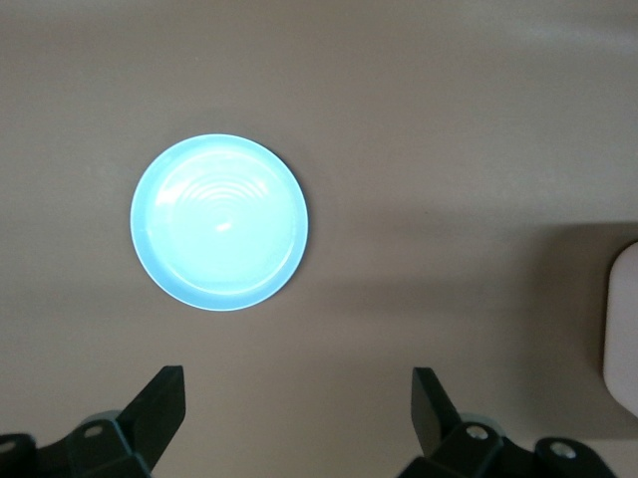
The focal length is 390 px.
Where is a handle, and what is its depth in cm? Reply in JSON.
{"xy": [623, 319], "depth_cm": 39.9}
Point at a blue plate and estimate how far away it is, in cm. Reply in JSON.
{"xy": [219, 222], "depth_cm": 41.7}
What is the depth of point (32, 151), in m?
0.412
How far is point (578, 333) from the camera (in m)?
0.441
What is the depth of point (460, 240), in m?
0.428
